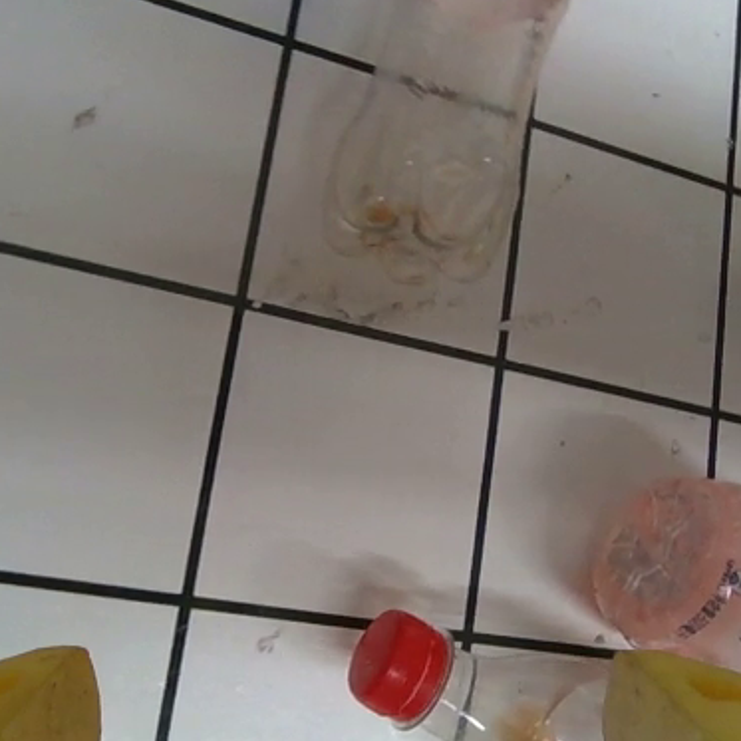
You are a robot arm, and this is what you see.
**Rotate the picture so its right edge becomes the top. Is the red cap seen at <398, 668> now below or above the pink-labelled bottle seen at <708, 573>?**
below

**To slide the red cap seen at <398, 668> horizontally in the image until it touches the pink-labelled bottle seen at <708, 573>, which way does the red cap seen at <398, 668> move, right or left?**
right

